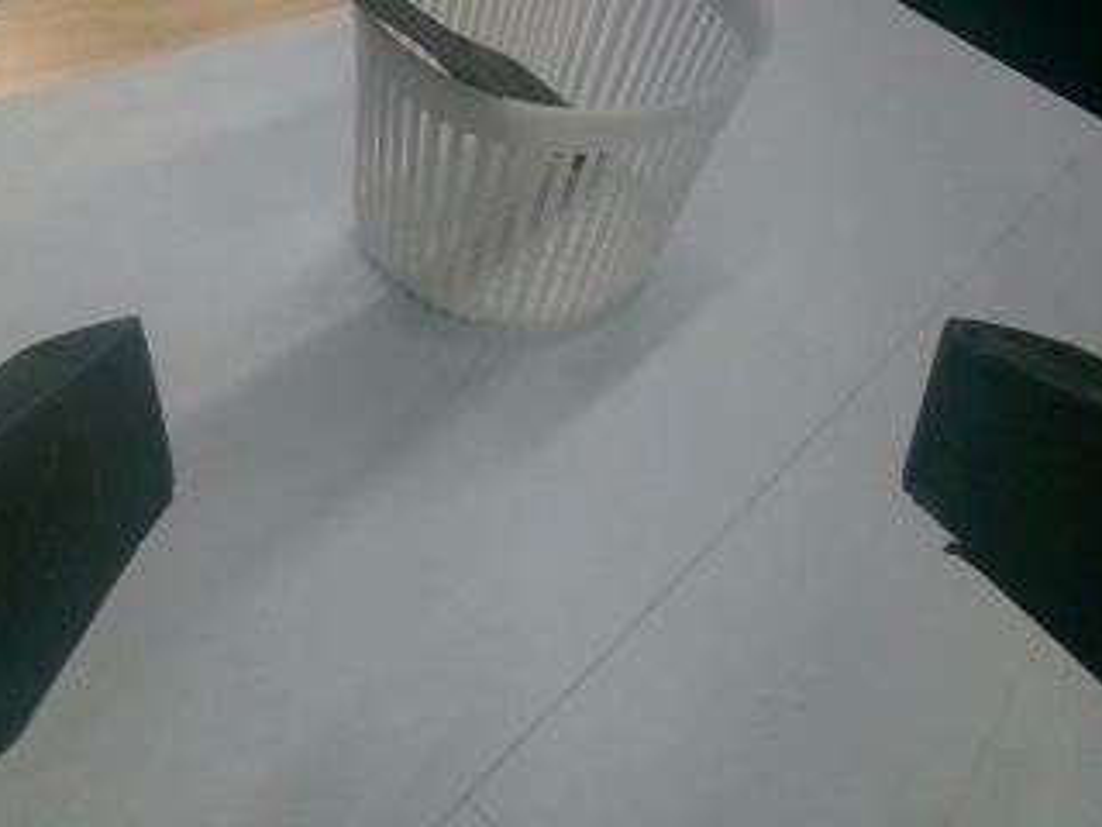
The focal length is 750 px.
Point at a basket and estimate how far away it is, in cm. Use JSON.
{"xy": [549, 174], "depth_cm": 20.3}
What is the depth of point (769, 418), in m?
0.270
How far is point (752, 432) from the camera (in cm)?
26.5
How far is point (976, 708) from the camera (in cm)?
22.0
